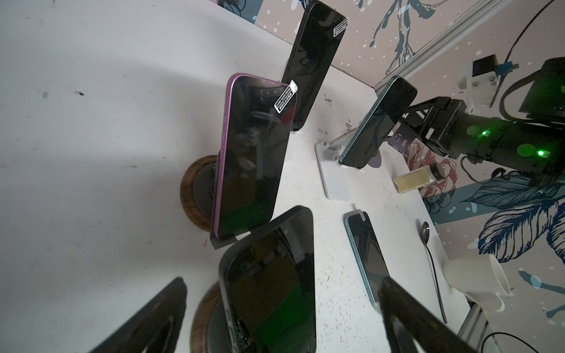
**Question:** Which way could the purple phone at pixel (250, 152) slide in the image and risk hitting the teal-edged phone at pixel (379, 122), left or right?
**Answer:** Right.

**Question:** First claim: the purple phone at pixel (250, 152) is closer to the camera than the teal-edged phone at pixel (379, 122). Second claim: the teal-edged phone at pixel (379, 122) is closer to the camera than the purple phone at pixel (250, 152). Which should be rejected, the second claim or the first claim?
**Answer:** The second claim.

**Question:** To touch the purple phone at pixel (250, 152) and then the teal-edged phone at pixel (379, 122), should the gripper travel to the left or right?
**Answer:** Right.

**Question:** If a second camera were placed far out along the first camera's view direction, facing back at it, which object would it see as closer, the teal-edged phone at pixel (379, 122) or the purple phone at pixel (250, 152)?
**Answer:** The teal-edged phone.

